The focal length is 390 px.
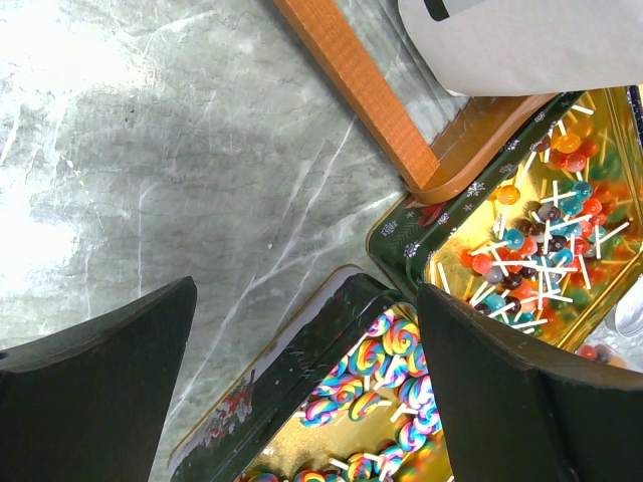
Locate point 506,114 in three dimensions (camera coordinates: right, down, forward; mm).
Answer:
(103, -71, 215)

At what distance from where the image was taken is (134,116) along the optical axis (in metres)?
0.173

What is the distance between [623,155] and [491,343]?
26.0cm

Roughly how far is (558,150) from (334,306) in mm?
202

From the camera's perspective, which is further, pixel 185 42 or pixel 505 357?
pixel 185 42

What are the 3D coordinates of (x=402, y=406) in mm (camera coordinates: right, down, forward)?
(61, 120, 289)

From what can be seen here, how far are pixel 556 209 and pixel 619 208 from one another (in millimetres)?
69

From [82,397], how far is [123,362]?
0.016 metres

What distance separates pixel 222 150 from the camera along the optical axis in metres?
0.193

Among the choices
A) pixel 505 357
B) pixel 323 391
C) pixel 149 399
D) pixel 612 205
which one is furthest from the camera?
pixel 612 205

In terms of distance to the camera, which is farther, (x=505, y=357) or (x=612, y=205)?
(x=612, y=205)

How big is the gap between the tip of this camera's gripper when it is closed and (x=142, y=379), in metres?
0.063

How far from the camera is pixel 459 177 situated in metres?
0.209

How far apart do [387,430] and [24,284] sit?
25.2 cm

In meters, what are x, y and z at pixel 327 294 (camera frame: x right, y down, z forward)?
(0.004, 0.030, 0.233)

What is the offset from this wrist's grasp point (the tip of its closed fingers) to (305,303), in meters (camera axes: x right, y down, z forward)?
(-0.003, 0.019, 0.090)

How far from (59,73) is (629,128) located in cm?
31.3

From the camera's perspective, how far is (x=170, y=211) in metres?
0.191

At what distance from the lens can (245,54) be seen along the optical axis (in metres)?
0.184

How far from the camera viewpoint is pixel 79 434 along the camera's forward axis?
7.9 cm

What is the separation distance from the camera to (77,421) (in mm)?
79

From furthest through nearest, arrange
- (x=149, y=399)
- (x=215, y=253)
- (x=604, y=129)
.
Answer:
(x=604, y=129)
(x=215, y=253)
(x=149, y=399)

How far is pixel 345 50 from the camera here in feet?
0.587

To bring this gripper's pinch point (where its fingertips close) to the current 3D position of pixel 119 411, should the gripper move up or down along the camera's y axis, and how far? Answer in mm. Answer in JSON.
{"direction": "down", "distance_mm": 23}

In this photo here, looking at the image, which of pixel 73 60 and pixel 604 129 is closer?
pixel 73 60

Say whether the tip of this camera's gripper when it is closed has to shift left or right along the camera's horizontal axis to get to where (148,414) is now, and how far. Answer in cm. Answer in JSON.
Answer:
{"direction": "left", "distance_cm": 4.3}

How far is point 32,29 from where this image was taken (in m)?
0.150
